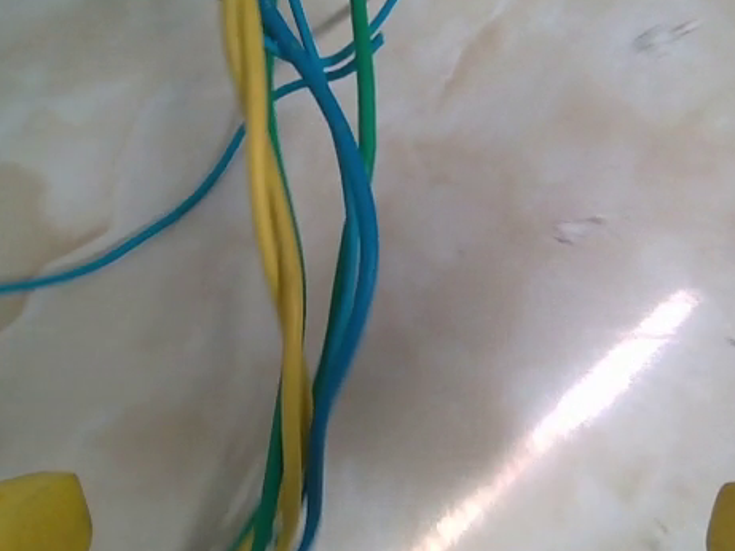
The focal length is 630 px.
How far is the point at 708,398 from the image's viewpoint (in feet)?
0.50

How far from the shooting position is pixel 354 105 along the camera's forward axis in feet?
0.47

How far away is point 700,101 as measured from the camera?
0.496 feet

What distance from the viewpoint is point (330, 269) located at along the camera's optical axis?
0.14 meters

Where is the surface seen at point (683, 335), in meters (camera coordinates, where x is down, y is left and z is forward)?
(0.015, -0.078, 0.151)

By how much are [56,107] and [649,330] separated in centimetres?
14.4

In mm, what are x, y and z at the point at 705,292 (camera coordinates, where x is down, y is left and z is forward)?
(4, -84, 152)

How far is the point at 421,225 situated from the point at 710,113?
79 millimetres

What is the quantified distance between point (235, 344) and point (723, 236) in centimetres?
12.1

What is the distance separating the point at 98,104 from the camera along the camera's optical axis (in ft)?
0.44

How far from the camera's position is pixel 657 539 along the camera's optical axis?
15.1 centimetres

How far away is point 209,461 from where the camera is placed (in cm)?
13.9

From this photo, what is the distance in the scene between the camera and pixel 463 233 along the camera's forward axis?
0.14 meters

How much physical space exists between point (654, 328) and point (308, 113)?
97mm

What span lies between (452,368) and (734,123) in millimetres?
94

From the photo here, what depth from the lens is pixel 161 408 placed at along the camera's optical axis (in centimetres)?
13.8

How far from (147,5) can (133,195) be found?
0.134ft

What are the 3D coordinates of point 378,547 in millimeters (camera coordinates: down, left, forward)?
(62, -3, 143)
